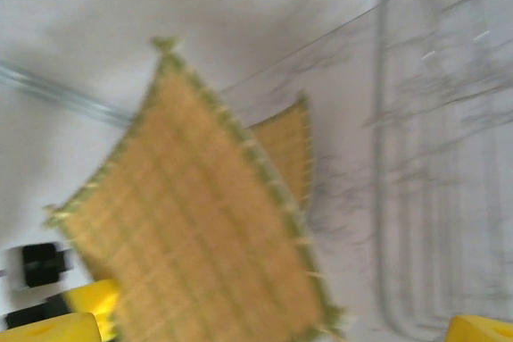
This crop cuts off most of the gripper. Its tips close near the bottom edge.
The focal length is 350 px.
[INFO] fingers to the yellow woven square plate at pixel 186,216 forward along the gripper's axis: 0.147 metres
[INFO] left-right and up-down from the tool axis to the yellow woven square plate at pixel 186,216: 0.061 metres to the left, 0.043 metres down
